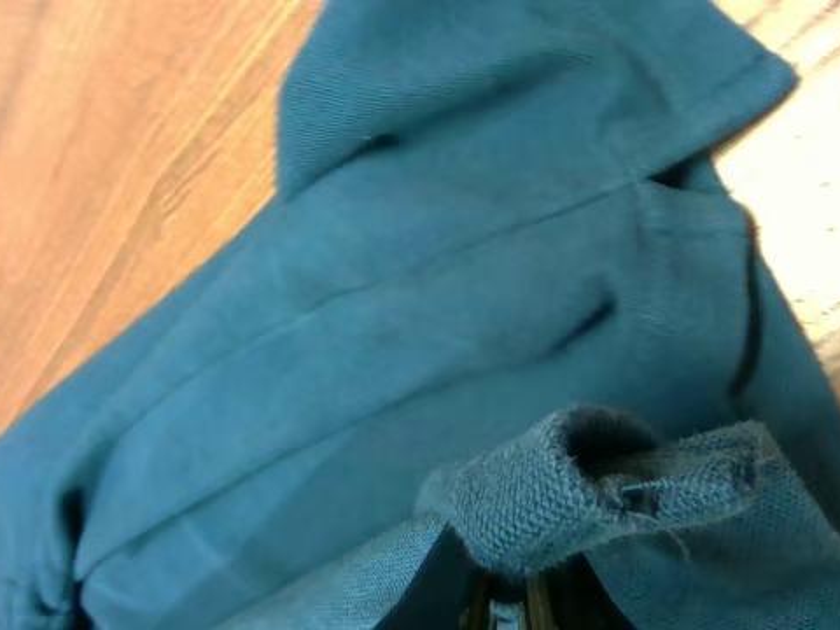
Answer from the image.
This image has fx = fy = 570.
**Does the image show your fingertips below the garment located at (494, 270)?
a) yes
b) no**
a)

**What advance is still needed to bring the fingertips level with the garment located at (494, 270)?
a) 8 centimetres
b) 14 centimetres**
a)

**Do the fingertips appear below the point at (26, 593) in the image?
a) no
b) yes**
a)

